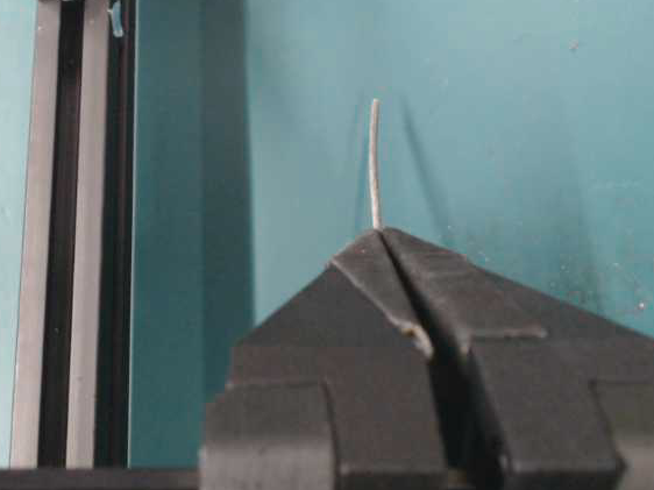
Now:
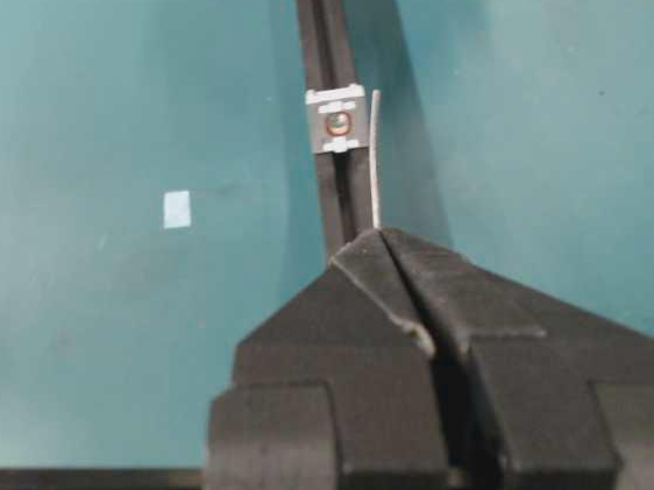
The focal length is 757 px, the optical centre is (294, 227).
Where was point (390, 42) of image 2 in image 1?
out of view
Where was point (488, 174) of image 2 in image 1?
[310, 17]
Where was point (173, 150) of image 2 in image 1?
out of view
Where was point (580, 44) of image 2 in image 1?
out of view
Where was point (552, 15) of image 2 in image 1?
out of view
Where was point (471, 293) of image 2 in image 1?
on the gripper
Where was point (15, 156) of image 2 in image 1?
out of view
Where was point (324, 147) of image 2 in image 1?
out of view
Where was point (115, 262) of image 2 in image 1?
out of view
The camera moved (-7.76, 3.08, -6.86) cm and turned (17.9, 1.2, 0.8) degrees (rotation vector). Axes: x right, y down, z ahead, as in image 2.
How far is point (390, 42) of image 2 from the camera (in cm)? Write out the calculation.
Match in image 1: out of view, so can't triangulate
Estimated depth ~ 35.0 cm
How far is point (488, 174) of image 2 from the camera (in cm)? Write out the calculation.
Match in image 1: (310, 17)
Lens distortion: small
Corrected for the turn = (310, 17) rotated by (-17.9, -1.2, -0.8) degrees = (293, 259)
Shift in x = 293 - 488 = -195 px
Pixels from centre = 293 - 294 = -1 px
Depth = (focal length * move right - pixels from centre * move ahead) / shift = (757 * (-7.76) - (-1) * (-6.86)) / (-195) = (-5874.32 - 6.86) / (-195) = -5881.18 / (-195) = 30.2 cm
